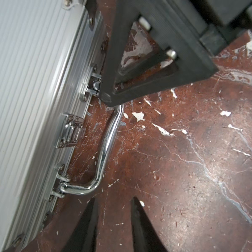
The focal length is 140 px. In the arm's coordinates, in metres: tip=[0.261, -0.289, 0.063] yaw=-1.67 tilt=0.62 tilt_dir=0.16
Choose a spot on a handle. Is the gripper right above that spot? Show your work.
Handle: at (107, 148)
Spot straight below the gripper: (123, 183)
Error right in the picture ≈ -0.016 m
Error up in the picture ≈ 0.035 m
Picture right, in the arm's axes = (cos(yaw), sin(yaw)) = (cos(-1.67), sin(-1.67)) = (-0.099, -0.995)
Picture up, in the arm's axes = (-sin(yaw), cos(yaw)) = (0.995, -0.099)
Move = error right · picture right + error up · picture up = -0.016 · (-0.099, -0.995) + 0.035 · (0.995, -0.099) = (0.036, 0.012) m
New position = tip + move = (0.261, -0.289) + (0.036, 0.012) = (0.297, -0.277) m
Length of the move = √(0.036² + 0.012²) = 0.038 m
Lined up (within 0.02 m)? 0.038 ≥ 0.02, so no
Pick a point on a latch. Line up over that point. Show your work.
Latch: at (73, 130)
Spot straight below the gripper: (123, 183)
Error right in the picture ≈ -0.042 m
Error up in the picture ≈ 0.050 m
Picture right, in the arm's axes = (cos(yaw), sin(yaw)) = (cos(-1.67), sin(-1.67)) = (-0.099, -0.995)
Picture up, in the arm's axes = (-sin(yaw), cos(yaw)) = (0.995, -0.099)
Move = error right · picture right + error up · picture up = -0.042 · (-0.099, -0.995) + 0.050 · (0.995, -0.099) = (0.054, 0.037) m
New position = tip + move = (0.261, -0.289) + (0.054, 0.037) = (0.315, -0.252) m
Length of the move = √(0.054² + 0.037²) = 0.065 m
Lined up to begin with (within 0.02 m)? 0.065 ≥ 0.02, so no
